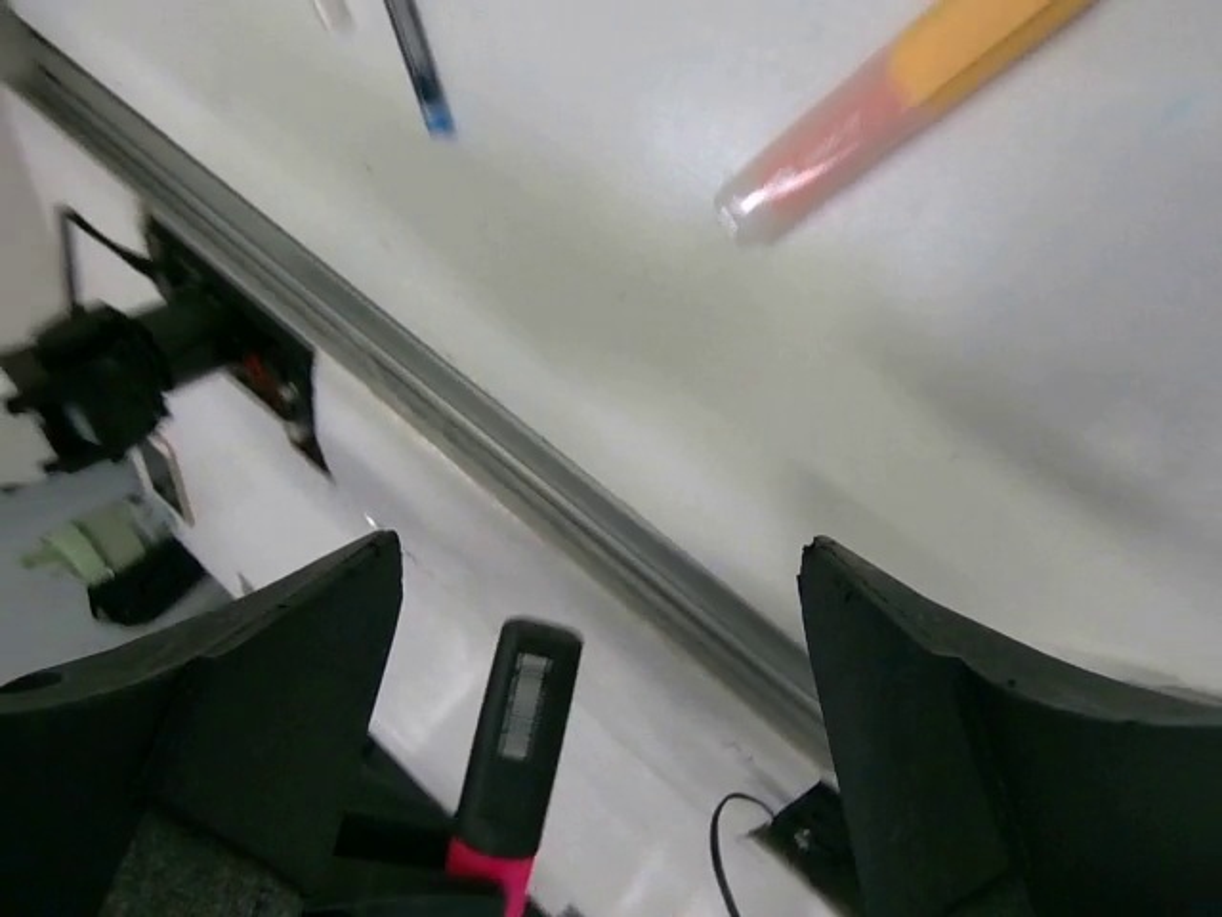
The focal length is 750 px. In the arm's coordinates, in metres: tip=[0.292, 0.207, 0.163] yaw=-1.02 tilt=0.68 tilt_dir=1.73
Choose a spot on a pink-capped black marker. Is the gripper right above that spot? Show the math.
Pink-capped black marker: pixel (527, 698)
Where the gripper would land: (891, 292)
Offset right in the picture ≈ -0.034 m
Offset up in the picture ≈ -0.081 m
Picture right, in the arm's axes = (cos(yaw), sin(yaw)) = (cos(-1.02), sin(-1.02)) = (0.523, -0.852)
Picture up, in the arm's axes = (-sin(yaw), cos(yaw)) = (0.852, 0.523)
Move = offset right × picture right + offset up × picture up = -0.034 × (0.523, -0.852) + (-0.081) × (0.852, 0.523) = (-0.087, -0.013) m
Goal = tip + move = (0.292, 0.207) + (-0.087, -0.013) = (0.205, 0.194) m
Length of the move = √((-0.087)² + (-0.013)²) = 0.088 m
Lined up (within 0.02 m)? 0.088 ≥ 0.02, so no
